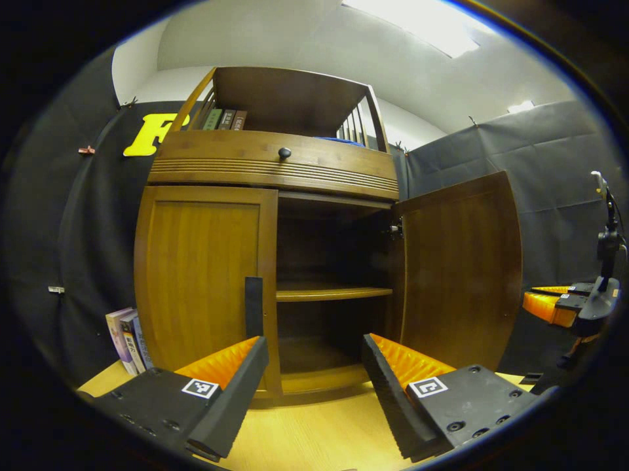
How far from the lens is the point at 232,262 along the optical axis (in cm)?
34.8

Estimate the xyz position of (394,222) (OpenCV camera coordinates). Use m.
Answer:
(0.186, -0.034, 0.464)

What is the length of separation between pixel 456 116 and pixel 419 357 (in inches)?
120.50

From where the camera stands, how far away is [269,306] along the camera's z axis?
1.148 feet

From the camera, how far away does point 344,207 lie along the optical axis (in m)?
0.473

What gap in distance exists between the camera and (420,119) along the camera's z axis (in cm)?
195.5

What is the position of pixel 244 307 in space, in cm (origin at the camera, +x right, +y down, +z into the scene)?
(-12.7, 14.8, 34.3)

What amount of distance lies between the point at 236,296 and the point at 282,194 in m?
0.236

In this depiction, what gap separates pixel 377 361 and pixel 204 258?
333mm

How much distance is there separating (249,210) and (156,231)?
18.8 centimetres

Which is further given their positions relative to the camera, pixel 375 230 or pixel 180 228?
pixel 375 230

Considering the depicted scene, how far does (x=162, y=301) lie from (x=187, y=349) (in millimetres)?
119

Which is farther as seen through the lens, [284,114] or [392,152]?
[392,152]

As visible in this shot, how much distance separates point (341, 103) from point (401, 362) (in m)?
0.957

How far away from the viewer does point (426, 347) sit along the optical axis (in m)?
0.339

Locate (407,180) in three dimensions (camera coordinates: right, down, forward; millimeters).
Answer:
(654, -441, 1321)

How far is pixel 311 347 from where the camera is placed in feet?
2.200

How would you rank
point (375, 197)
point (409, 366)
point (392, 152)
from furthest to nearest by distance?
point (392, 152) > point (375, 197) > point (409, 366)

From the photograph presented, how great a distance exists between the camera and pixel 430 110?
184.1 cm

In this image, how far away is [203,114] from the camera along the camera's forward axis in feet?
1.821

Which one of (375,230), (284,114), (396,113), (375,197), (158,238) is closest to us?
(158,238)

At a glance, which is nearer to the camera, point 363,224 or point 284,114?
point 363,224

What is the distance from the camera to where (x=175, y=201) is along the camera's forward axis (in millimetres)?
326
